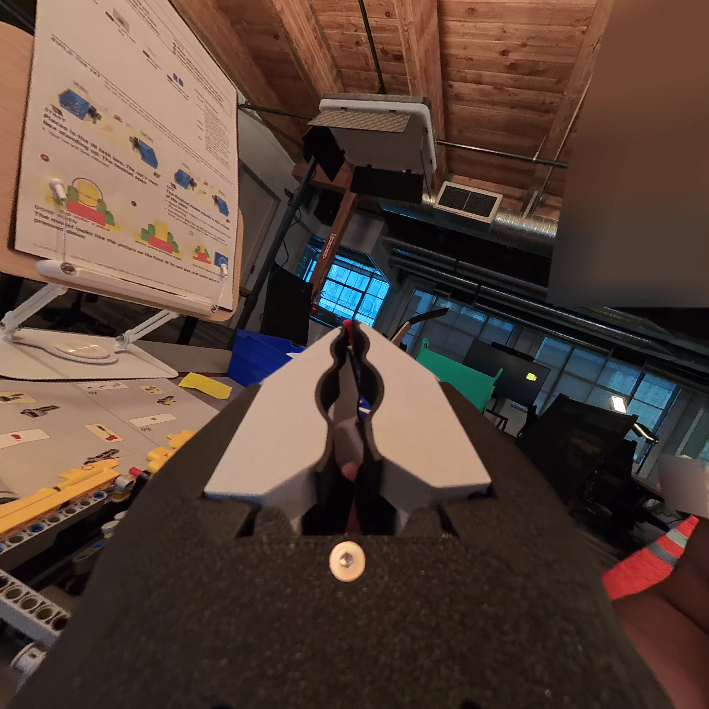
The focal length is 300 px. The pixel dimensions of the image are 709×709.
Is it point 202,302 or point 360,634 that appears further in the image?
point 202,302

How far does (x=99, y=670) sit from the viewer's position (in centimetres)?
3.9

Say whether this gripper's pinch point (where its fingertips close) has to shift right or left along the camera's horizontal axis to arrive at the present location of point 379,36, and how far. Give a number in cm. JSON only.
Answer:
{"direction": "right", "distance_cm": 22.8}

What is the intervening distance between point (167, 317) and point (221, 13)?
465.3 centimetres

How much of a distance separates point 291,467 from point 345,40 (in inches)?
166.99

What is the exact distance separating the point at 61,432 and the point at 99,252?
20.5 cm

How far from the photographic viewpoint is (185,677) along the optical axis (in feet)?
0.126

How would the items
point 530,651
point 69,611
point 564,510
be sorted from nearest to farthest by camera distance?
point 530,651 → point 564,510 → point 69,611

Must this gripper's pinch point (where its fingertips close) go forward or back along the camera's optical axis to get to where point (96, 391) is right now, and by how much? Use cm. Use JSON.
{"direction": "forward", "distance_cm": 20.8}

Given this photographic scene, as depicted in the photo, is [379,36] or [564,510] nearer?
[564,510]

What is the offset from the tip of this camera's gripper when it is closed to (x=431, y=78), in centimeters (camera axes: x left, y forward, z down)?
(-69.8, 253.1, -247.6)

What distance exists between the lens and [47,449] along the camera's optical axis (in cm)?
24.4

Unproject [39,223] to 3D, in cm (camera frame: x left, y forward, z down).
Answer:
(31.5, 29.8, -13.1)

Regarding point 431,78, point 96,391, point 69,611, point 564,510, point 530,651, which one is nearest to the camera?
point 530,651

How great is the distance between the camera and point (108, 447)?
0.277 metres

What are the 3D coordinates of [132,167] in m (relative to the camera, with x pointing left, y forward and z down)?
(0.284, 0.380, -0.239)

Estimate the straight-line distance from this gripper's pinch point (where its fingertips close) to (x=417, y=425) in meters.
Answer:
0.082

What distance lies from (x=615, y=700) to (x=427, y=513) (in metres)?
0.031

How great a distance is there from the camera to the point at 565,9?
1.998 meters

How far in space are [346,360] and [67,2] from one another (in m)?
0.518

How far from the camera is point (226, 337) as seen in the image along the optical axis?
13.665 feet

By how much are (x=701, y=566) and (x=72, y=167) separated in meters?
0.752

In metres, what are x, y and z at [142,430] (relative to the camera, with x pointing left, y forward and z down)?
(0.232, 0.326, 0.084)

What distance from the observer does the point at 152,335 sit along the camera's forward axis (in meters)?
2.909

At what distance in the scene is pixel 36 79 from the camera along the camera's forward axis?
29.4 cm

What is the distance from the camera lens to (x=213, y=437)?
76mm

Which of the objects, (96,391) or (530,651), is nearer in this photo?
(530,651)
